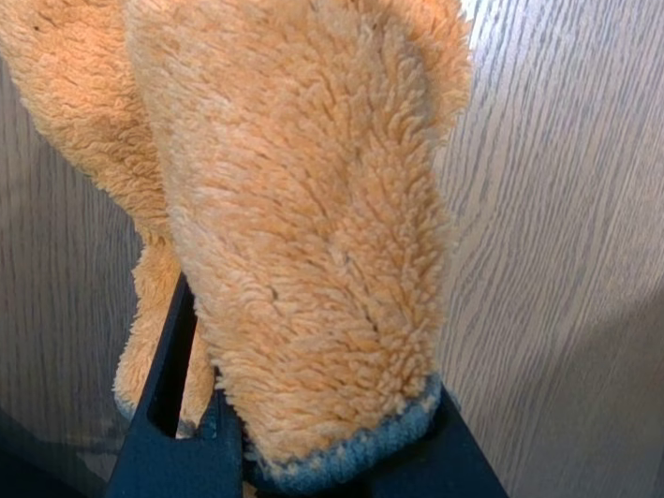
What is the Euclidean distance between the surface at (464, 302) and the surface at (82, 290)?
Close to 11.0 in.
What's the front-to-back distance from the surface at (488, 57) to the surface at (568, 384), relative to the camera?
By about 3.5 in.
How far back from the lens is the surface at (513, 274)?
About 17.2 in.
Checking: how far is the surface at (560, 341) from my camera right now?
17.9 in, roughly.
From where this photo was taken, how far away is the surface at (464, 302)?
17.5 in from the camera.
Please determine how far apart the surface at (513, 274) and the surface at (560, 341) are.
I get 2.5 in.
